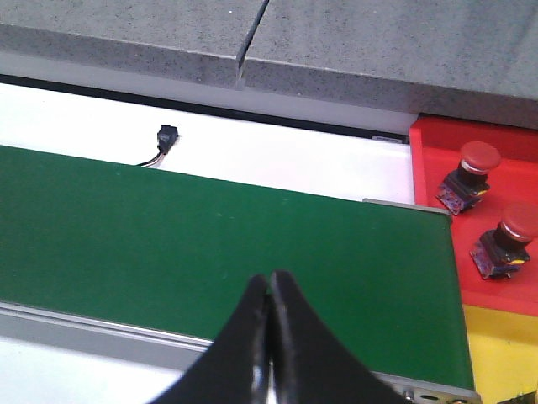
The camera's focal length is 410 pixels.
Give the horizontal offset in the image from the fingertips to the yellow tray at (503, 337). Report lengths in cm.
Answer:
19.8 cm to the right
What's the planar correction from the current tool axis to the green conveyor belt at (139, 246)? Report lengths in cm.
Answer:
10.6 cm to the left, 8.5 cm down
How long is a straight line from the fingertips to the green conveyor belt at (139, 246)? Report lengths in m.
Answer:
Roughly 0.238 m
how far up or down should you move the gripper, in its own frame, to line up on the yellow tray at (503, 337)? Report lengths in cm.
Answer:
17.0 cm down
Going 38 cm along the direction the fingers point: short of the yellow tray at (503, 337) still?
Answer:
No
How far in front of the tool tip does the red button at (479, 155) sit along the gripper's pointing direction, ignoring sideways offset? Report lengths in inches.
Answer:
Roughly 11.7 in
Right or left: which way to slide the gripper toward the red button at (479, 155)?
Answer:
Right
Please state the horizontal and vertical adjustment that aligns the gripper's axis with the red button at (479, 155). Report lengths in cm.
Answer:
20.2 cm to the right, 3.8 cm down
